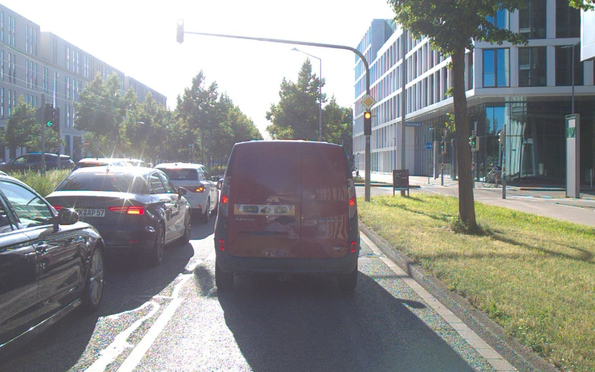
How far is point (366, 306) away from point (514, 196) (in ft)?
91.6

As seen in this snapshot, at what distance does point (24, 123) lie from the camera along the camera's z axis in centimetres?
7820

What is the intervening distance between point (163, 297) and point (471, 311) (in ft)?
10.9

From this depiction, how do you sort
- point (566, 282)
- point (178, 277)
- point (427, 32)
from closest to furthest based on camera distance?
point (566, 282)
point (178, 277)
point (427, 32)

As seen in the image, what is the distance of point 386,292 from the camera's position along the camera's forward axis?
7965mm

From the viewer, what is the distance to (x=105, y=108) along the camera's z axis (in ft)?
231

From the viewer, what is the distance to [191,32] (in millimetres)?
23340

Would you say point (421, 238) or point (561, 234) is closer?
point (421, 238)

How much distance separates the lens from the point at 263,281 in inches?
324

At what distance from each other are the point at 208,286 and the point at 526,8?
31.0 ft

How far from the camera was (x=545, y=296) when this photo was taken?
22.6 ft

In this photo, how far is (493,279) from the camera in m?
7.87

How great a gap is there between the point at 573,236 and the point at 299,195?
851 centimetres

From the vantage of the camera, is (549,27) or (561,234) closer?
(561,234)

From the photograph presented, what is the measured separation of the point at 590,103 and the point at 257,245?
51104 mm

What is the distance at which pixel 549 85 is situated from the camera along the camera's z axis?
158 ft

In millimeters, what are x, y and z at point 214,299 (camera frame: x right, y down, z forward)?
(-922, 1209, 7271)

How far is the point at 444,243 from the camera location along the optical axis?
11301 mm

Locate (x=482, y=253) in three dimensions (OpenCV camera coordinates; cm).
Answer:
(285, 100, 1001)

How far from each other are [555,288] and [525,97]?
4597 cm

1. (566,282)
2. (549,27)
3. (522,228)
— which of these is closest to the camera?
(566,282)

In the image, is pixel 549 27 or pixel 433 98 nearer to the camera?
pixel 549 27

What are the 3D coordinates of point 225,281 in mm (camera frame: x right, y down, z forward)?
(-851, 1073, 7713)
